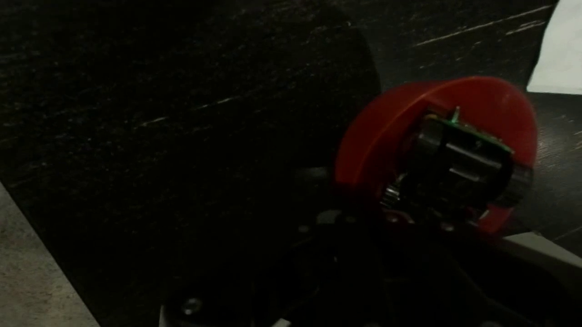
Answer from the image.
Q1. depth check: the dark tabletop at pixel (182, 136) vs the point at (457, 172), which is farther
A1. the dark tabletop at pixel (182, 136)

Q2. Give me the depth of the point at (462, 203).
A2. 17.8 centimetres

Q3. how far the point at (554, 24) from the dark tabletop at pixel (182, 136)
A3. 33.5 centimetres

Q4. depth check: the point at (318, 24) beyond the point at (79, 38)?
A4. yes

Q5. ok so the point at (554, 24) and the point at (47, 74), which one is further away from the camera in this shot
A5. the point at (554, 24)

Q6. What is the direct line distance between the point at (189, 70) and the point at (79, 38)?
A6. 6.5 centimetres

